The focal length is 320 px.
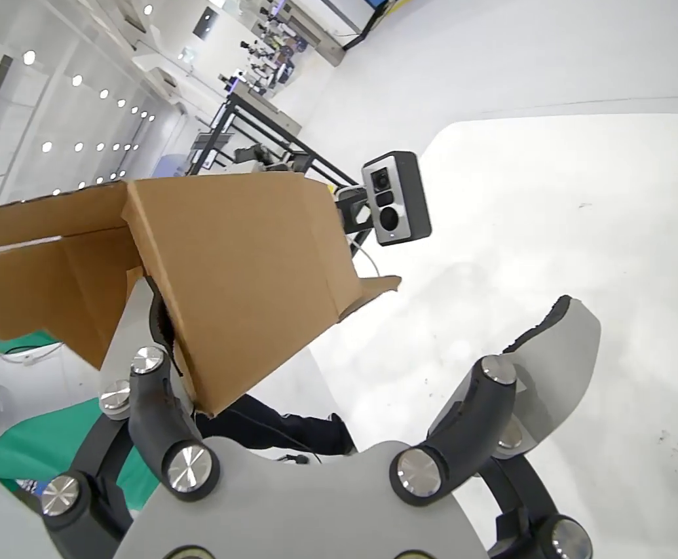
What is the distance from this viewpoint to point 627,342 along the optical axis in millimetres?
310

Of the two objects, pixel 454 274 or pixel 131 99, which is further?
pixel 131 99

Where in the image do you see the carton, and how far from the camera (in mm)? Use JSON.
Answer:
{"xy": [243, 260], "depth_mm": 133}

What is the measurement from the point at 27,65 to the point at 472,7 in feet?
16.032

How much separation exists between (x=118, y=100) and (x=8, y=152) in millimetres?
1955

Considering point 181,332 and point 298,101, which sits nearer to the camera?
point 181,332

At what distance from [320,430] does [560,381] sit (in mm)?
1237

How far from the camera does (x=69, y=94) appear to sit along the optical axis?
13.120 feet

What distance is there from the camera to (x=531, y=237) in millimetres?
433

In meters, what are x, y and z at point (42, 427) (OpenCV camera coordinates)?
(-0.684, 0.344, 0.668)

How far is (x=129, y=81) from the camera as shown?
191.58 inches

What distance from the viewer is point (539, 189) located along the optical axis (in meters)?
0.449

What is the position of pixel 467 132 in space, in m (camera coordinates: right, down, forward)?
(0.244, -0.282, 0.614)

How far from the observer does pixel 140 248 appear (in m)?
0.119

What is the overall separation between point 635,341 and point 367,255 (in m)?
0.476

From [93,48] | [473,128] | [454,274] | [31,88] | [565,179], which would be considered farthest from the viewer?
[93,48]

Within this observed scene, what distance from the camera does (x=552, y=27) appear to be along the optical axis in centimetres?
141.7

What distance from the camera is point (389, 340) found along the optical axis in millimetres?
562
